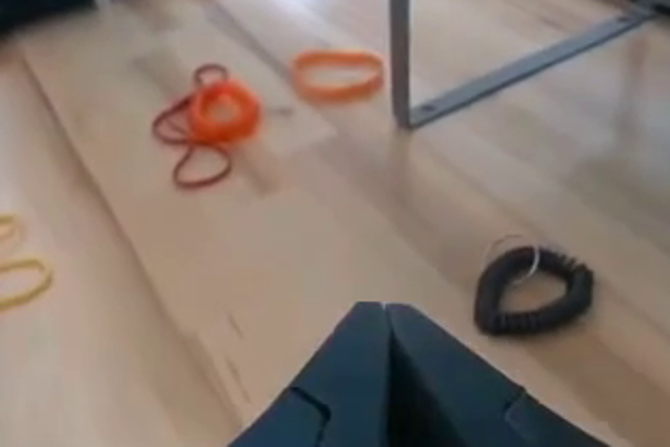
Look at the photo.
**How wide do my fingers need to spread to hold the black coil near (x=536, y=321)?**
0.046 m

